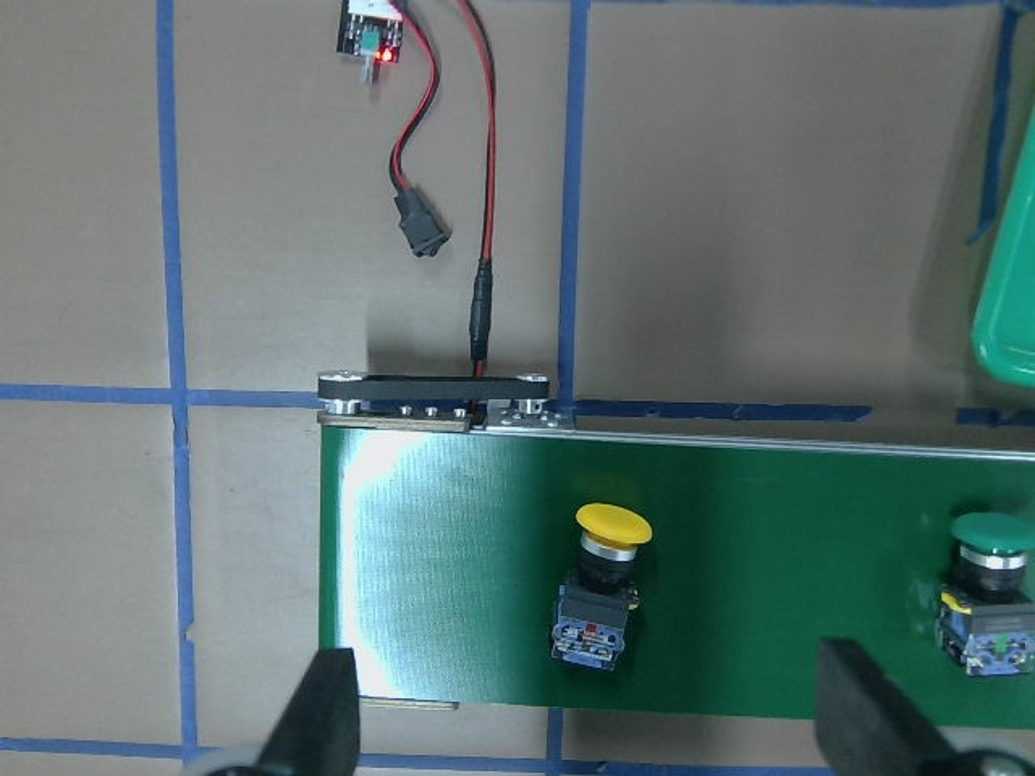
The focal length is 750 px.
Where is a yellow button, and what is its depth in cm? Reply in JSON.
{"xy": [616, 526], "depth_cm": 37.7}
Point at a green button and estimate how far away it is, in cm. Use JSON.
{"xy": [990, 532], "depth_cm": 37.4}
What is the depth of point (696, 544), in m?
0.393
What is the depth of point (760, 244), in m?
0.441
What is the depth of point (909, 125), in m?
0.430
